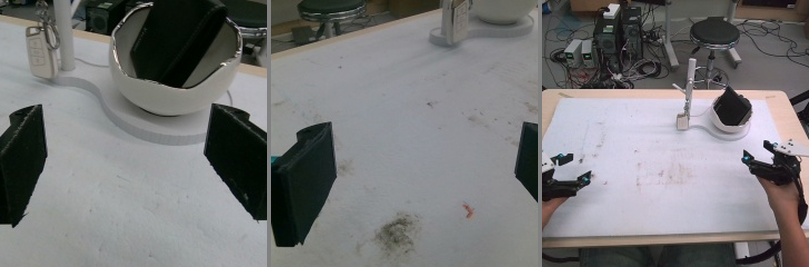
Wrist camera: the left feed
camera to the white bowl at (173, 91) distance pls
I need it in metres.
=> About 0.23 metres.
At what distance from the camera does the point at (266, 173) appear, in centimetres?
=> Close to 8 centimetres.
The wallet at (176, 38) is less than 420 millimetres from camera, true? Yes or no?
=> Yes
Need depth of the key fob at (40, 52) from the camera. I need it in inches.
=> Around 11 inches.
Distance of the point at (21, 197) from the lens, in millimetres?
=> Maybe 82 millimetres.
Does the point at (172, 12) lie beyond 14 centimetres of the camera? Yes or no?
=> Yes
